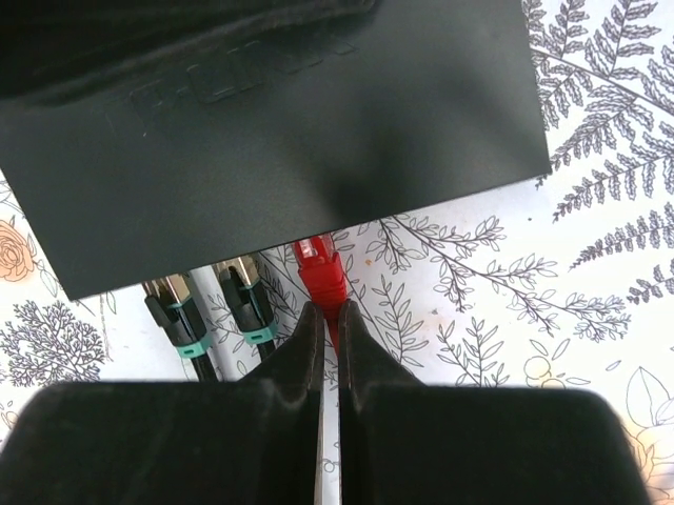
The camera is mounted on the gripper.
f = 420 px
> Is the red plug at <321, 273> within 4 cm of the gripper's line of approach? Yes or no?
yes
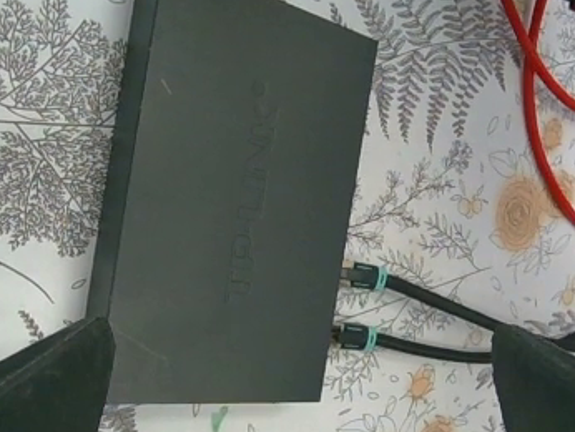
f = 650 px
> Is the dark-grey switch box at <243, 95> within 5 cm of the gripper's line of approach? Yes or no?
yes
